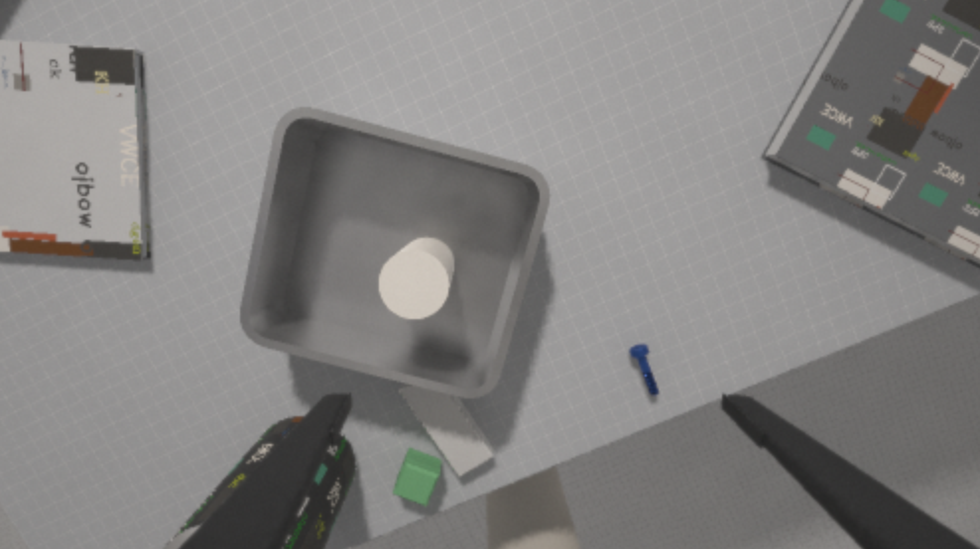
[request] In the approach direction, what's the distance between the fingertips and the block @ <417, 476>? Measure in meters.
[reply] That'd be 0.154 meters.
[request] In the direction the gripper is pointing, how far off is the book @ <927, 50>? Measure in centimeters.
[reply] Still 17.8 centimeters.
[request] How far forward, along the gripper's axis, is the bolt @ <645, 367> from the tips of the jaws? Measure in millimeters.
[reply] Approximately 172 millimeters.
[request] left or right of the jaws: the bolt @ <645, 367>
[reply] Right for the bolt @ <645, 367>.
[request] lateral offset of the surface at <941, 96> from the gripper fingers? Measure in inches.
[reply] About 9.4 inches to the right.
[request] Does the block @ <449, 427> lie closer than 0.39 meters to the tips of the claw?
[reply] Yes
